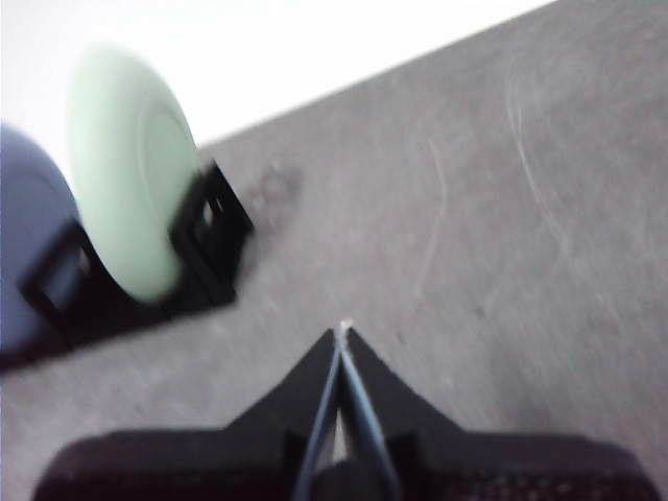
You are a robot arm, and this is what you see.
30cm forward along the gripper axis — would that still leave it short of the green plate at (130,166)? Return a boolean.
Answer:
false
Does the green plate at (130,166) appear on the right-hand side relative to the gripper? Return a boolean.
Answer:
false
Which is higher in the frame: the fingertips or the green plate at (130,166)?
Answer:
the green plate at (130,166)
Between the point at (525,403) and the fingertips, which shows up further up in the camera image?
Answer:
the fingertips
